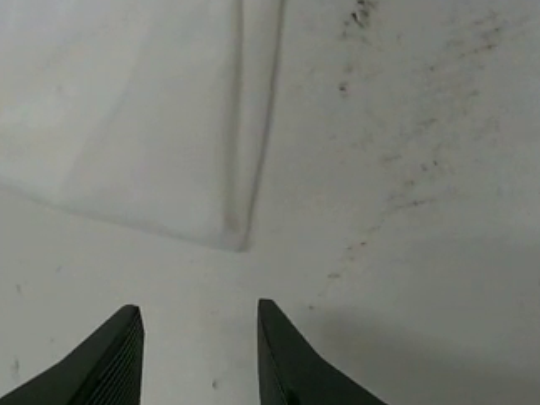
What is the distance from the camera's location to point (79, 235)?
23.4 cm

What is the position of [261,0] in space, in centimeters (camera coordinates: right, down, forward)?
(-0.3, -5.5, 18.2)

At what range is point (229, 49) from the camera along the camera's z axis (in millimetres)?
190

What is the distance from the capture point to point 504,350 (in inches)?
6.01

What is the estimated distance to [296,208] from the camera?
0.181 metres

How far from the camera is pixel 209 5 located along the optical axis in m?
0.192

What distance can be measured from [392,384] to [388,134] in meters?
0.063

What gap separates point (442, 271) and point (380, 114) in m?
0.041

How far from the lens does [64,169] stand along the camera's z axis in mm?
235

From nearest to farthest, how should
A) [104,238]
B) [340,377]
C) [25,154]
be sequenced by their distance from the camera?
[340,377] < [104,238] < [25,154]

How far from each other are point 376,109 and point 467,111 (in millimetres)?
22

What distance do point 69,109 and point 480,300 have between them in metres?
0.153

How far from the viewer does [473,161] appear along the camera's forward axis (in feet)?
0.504

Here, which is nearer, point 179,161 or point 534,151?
point 534,151

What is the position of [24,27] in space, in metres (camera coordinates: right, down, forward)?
(-0.092, -0.066, 0.243)

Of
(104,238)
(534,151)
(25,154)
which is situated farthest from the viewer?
(25,154)

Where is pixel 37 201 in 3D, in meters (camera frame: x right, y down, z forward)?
(-0.089, 0.000, 0.246)

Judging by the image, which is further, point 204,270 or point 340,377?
point 204,270

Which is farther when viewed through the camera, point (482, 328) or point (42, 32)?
point (42, 32)

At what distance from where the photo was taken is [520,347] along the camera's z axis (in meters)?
0.150

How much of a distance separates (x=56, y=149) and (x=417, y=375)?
0.149 metres

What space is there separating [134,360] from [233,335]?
0.083 metres

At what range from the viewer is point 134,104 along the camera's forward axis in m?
0.213
